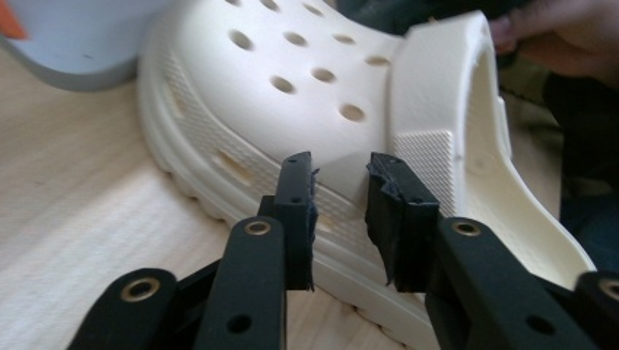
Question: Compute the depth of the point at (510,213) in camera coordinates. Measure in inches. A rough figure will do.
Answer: 6 inches.

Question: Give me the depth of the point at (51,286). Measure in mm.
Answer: 112 millimeters.

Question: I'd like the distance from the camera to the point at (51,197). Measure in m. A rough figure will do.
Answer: 0.12 meters.

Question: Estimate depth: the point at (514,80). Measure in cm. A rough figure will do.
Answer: 33 centimeters.

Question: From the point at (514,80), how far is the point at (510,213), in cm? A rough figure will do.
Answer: 25 centimeters.

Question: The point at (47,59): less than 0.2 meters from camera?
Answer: Yes.

